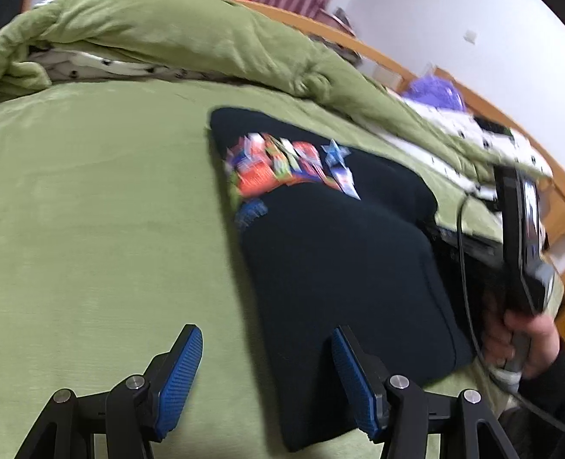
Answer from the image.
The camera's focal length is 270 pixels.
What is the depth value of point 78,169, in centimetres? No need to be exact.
about 22 cm
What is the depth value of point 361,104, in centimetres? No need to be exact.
about 61 cm
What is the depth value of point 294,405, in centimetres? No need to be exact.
about 11 cm
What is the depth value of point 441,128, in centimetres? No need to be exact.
about 71 cm
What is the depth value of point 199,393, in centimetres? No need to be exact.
about 13 cm
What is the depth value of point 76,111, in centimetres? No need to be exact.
about 31 cm
